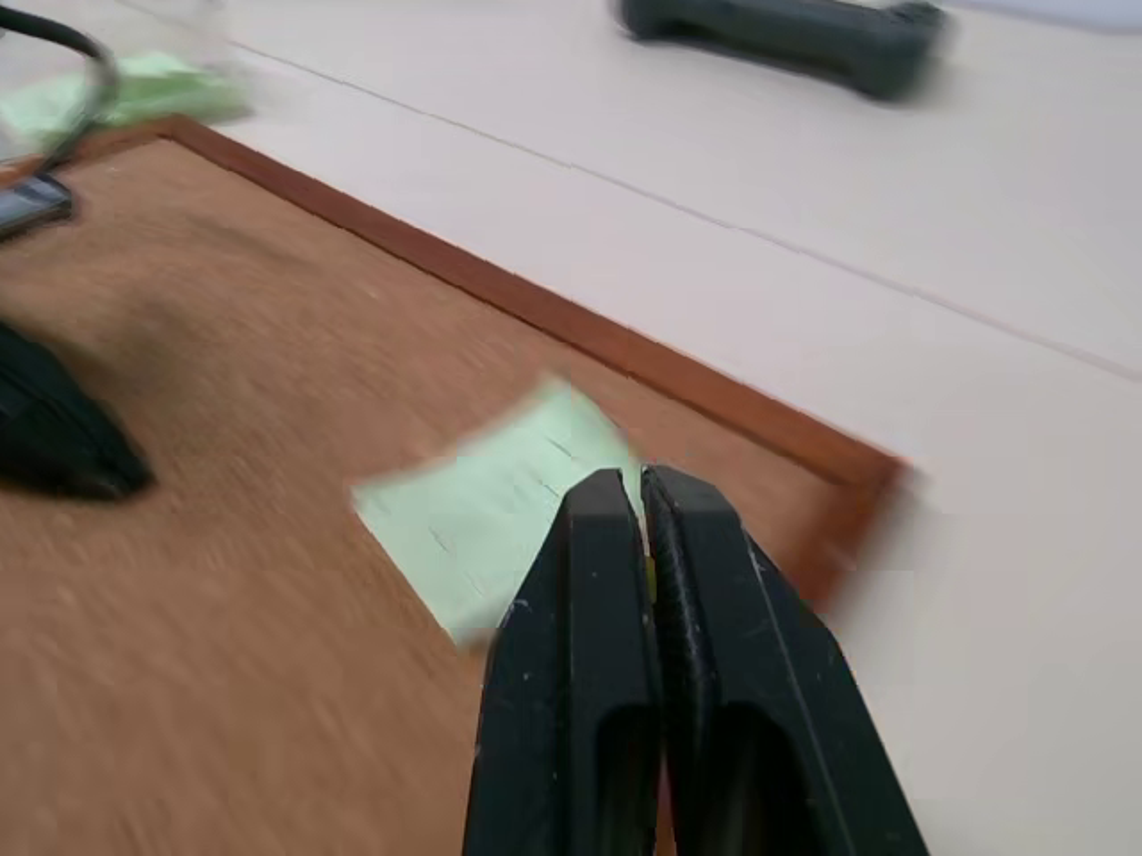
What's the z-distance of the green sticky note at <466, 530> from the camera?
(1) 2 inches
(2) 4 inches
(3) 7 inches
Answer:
3
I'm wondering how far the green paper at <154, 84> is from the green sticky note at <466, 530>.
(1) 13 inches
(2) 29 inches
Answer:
1
